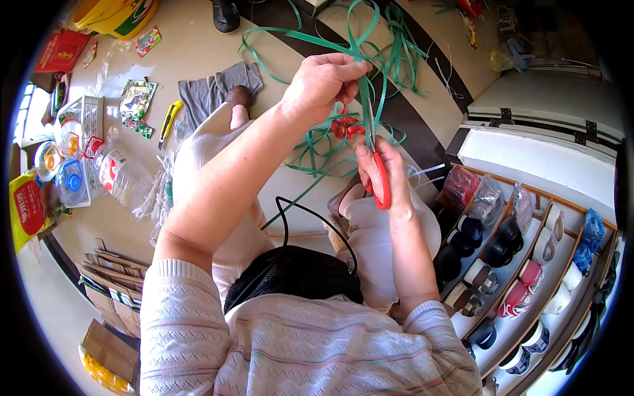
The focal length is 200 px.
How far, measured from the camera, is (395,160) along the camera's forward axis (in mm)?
270

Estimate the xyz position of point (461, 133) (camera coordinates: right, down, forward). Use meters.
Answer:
(0.686, -0.282, 0.785)

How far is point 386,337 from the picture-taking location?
0.616 ft

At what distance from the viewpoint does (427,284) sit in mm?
292

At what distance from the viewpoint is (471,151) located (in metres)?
0.707

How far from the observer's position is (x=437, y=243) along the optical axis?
1.165ft

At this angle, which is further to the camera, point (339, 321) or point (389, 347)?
point (339, 321)

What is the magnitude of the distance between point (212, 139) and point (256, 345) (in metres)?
0.259

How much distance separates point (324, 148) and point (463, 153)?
2.071 ft

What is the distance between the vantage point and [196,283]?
0.495 feet

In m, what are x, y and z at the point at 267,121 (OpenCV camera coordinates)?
(-0.054, -0.070, 0.193)

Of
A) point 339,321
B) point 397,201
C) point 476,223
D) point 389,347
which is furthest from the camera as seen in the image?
point 476,223

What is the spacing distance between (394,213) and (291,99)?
0.701ft

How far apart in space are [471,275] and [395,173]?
551mm

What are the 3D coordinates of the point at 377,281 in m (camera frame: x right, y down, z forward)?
(0.116, 0.183, 0.374)

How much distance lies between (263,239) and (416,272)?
0.935 feet

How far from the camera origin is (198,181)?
18.7cm

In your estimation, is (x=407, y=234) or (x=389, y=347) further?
(x=407, y=234)

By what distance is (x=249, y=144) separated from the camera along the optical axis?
19.3cm

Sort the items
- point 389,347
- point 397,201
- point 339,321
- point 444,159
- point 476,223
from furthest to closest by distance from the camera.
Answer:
point 444,159, point 476,223, point 397,201, point 339,321, point 389,347

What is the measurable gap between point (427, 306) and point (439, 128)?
81.8 centimetres

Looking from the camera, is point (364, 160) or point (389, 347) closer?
point (389, 347)

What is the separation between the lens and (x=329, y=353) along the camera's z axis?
0.155 m
